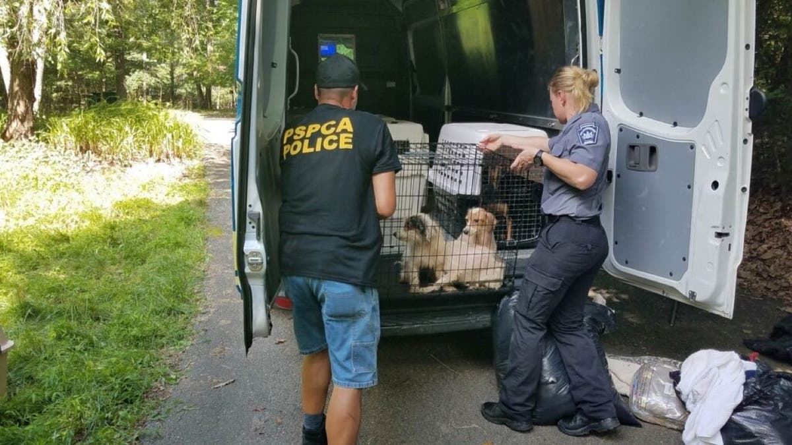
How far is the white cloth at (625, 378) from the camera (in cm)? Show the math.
Opposite edges: (624, 360), (624, 395)
True span ~ 21.6 cm
Apparent span = 395 - 360 = 35 px
Focal length ~ 570 px
Distance from the camera = focal length * true span / apparent span = 570 * 21.6 / 35 = 351.8 cm
